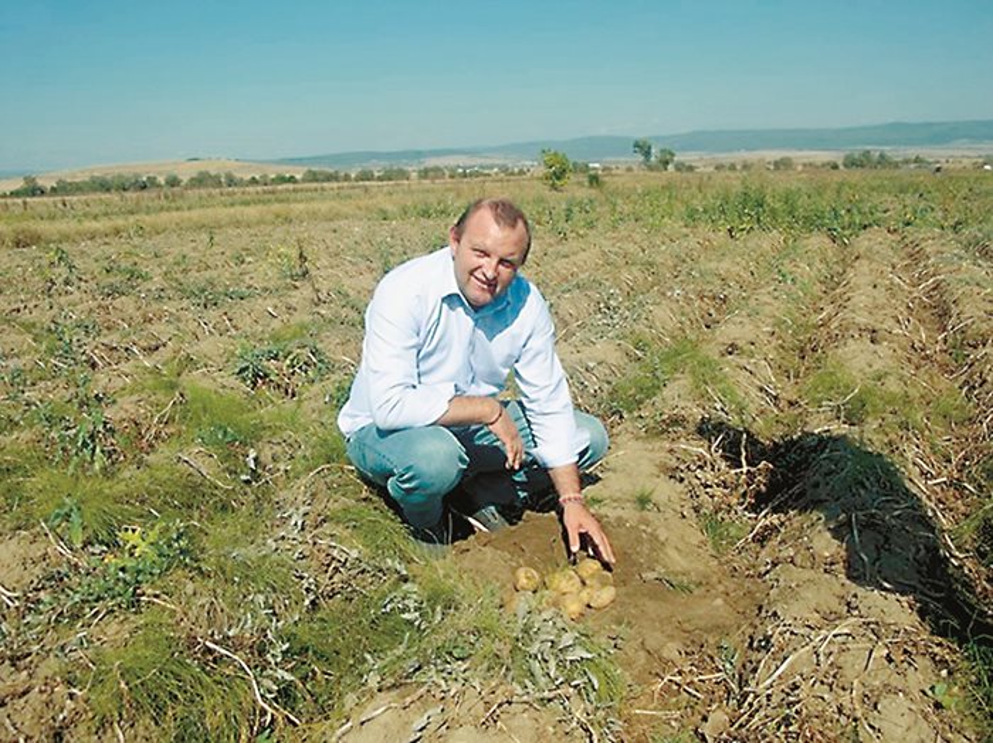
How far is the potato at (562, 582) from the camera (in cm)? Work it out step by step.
Edges: (546, 582), (581, 582)
True size ≈ 16.3 cm
Size in pixels = 581 − 546 = 35 px
Focal length ≈ 760 px
Distance from the camera = focal length × true size ÷ size in pixels = 760 × 16.3 ÷ 35 = 353.9 cm
